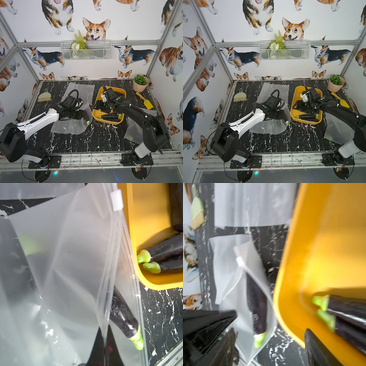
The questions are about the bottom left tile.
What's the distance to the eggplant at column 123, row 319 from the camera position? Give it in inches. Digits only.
4.2
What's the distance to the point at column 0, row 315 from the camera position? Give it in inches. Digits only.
6.4
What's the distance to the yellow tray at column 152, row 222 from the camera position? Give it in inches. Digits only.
8.1
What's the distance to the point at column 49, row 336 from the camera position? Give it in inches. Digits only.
7.1
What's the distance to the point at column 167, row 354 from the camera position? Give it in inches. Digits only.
9.9
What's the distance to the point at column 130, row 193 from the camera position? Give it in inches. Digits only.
4.5
